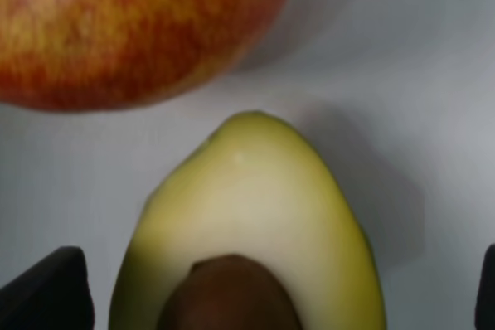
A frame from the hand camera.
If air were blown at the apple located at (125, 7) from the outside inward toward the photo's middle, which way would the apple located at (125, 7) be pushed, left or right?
Right

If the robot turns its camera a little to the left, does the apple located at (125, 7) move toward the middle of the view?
Yes

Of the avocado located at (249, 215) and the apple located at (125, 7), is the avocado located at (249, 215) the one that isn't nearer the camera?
Yes

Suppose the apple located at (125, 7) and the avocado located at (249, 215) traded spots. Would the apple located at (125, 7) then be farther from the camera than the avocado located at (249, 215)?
Yes

